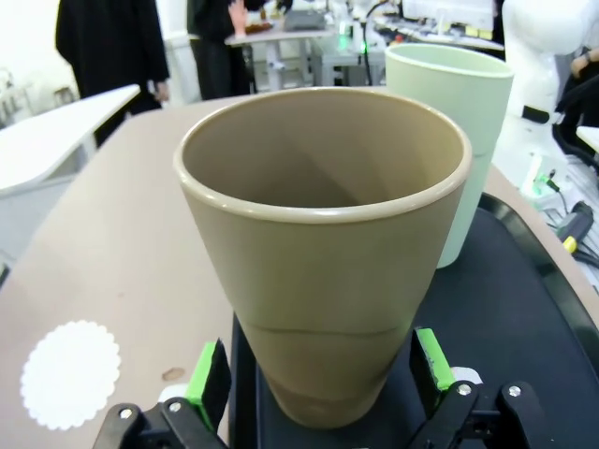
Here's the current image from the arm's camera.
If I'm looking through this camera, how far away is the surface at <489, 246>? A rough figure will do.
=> About 27 centimeters.
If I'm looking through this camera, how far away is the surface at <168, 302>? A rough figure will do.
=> About 25 centimeters.
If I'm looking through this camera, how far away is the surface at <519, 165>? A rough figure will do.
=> About 54 centimeters.
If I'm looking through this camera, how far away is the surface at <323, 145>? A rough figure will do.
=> About 12 centimeters.
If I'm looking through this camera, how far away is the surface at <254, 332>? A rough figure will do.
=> About 10 centimeters.
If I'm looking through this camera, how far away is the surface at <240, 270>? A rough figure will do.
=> About 7 centimeters.
